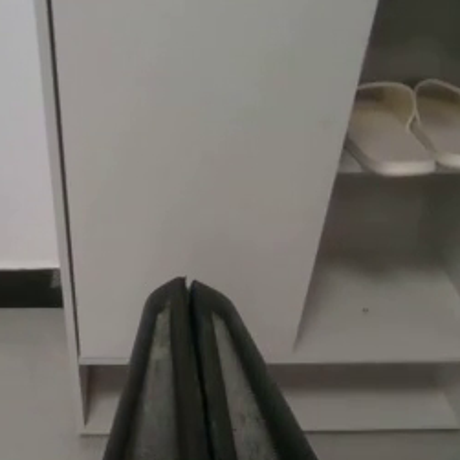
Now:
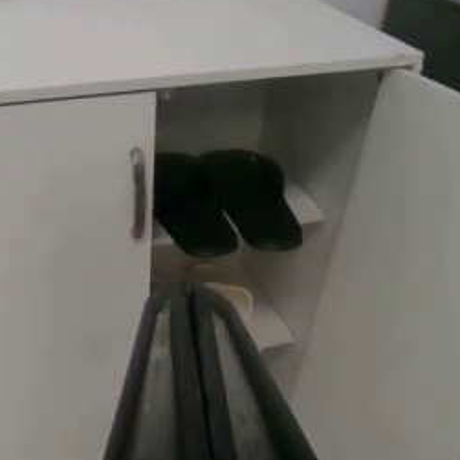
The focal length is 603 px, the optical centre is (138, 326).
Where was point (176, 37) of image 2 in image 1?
out of view
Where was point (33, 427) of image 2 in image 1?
[181, 183]
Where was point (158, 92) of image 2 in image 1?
out of view
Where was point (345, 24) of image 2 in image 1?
out of view
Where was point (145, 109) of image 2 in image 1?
out of view
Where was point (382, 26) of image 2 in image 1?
out of view
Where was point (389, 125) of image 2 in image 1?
out of view
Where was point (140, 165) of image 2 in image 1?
out of view
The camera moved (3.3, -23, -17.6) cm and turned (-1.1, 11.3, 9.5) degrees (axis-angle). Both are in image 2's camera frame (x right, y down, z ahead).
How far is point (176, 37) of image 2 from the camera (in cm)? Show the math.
In image 1: out of view, so can't triangulate
Depth by eye ≈ 50.2 cm
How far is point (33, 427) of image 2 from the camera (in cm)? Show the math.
In image 1: (181, 183)
Lens distortion: small
Without the rotation = (181, 183) rotated by (1.1, -11.3, -9.5) degrees = (36, 174)
Parallax in y = 174 - 427 = -253 px
Pixels from centre = 174 - 326 = -152 px
Depth = (focal length · move down - pixels from centre · move ahead) / parallax = (603 · (-23) - (-152) · (-17.6)) / (-253) = (-13869 - 2675.2) / (-253) = -16544.2 / (-253) = 65.4 cm
